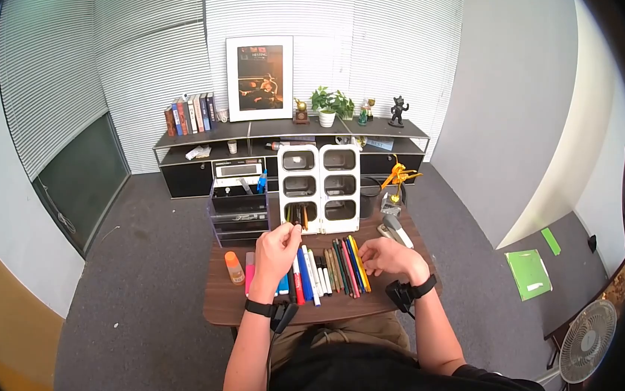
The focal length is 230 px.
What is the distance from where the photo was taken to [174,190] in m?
1.65

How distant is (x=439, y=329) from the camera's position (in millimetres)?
342

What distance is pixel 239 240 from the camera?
0.56 metres

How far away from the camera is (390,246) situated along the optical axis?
17.51 inches

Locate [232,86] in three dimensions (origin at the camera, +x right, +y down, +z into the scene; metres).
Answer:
(-0.616, -0.870, 1.584)

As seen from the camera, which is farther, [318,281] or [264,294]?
[318,281]

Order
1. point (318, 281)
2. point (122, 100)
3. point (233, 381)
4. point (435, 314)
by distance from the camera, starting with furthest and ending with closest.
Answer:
point (122, 100) > point (318, 281) > point (435, 314) > point (233, 381)

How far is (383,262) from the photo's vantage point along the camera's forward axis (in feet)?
1.45

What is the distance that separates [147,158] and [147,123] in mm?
372

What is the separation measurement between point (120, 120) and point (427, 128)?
3.27 meters

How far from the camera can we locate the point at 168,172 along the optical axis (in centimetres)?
155.2

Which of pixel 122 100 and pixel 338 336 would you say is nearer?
pixel 338 336

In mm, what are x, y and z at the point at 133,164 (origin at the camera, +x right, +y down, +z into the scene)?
(-1864, -341, 1840)

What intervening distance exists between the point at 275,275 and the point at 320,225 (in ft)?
0.74

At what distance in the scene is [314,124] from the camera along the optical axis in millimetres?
1804

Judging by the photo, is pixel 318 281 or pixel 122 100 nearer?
pixel 318 281

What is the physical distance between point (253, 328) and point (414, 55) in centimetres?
251.5

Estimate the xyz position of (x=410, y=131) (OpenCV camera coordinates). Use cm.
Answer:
(93.6, -60.0, 196.1)

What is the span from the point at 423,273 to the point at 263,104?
1.70 m

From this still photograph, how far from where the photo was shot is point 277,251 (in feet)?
1.36

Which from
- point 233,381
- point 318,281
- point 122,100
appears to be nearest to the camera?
point 233,381

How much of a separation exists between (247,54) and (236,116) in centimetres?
52.0

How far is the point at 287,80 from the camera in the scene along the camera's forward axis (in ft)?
5.43
